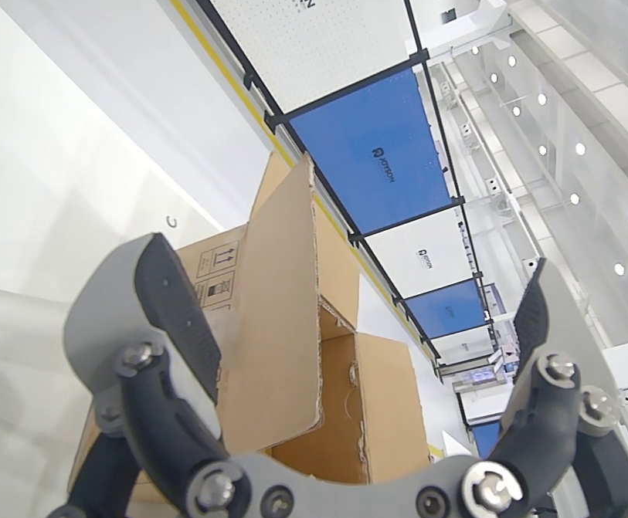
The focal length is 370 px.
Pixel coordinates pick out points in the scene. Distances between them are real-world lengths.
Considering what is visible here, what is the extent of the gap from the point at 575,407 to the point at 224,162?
6.852 ft

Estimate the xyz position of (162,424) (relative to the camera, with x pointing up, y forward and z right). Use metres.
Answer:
(-0.033, 0.076, -0.030)

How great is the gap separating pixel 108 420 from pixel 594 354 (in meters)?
0.114

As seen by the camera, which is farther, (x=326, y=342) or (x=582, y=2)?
(x=582, y=2)

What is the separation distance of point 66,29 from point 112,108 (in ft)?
0.934

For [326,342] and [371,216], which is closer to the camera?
[326,342]

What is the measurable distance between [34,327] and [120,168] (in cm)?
22.7

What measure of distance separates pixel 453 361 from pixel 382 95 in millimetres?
4744

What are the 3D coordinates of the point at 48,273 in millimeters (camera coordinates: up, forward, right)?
(-14, 370, -254)

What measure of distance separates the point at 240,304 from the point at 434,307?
4.736 meters

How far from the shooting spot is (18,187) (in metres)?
0.366

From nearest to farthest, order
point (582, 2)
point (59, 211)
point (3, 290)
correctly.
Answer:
point (3, 290) → point (59, 211) → point (582, 2)

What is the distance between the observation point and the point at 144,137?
150.2cm

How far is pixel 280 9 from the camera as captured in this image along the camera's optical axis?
6.993 ft

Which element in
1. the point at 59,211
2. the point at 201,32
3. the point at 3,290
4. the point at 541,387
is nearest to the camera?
the point at 541,387

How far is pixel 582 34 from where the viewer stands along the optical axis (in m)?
5.469

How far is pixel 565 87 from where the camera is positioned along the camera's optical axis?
5.836 m

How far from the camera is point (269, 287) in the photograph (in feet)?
1.028

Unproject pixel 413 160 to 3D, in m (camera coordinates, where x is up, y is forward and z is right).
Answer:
(0.836, 3.023, 0.841)

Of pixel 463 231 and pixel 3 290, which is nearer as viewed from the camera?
pixel 3 290

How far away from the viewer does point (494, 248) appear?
6170 millimetres

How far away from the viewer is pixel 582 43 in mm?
5466

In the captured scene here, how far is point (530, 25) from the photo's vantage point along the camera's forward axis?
5829mm
